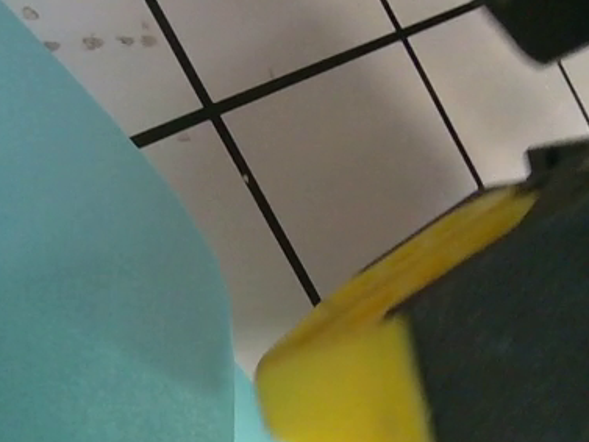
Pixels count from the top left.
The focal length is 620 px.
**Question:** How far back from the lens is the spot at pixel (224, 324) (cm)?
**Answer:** about 16.7 centimetres

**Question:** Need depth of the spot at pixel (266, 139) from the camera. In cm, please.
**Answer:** about 19.4 centimetres

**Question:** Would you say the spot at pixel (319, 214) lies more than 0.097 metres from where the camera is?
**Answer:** yes

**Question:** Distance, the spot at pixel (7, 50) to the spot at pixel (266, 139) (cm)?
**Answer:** about 7.8 centimetres

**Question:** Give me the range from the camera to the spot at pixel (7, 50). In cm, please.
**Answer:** about 15.2 centimetres

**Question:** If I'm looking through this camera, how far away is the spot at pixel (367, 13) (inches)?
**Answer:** about 9.5 inches

